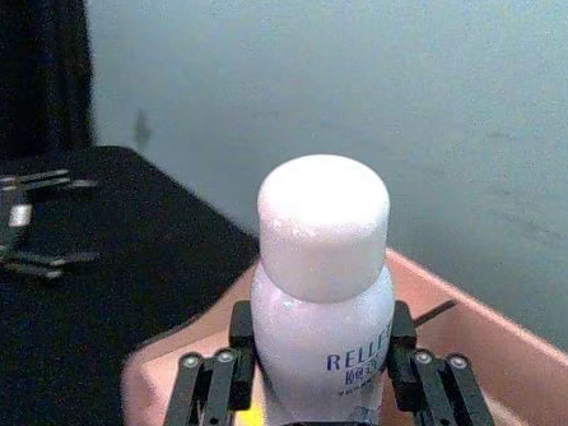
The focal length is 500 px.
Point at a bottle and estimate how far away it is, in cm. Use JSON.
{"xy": [321, 300], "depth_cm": 11.9}
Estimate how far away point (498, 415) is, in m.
0.251
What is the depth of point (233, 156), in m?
0.656
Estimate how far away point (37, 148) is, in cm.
96.4
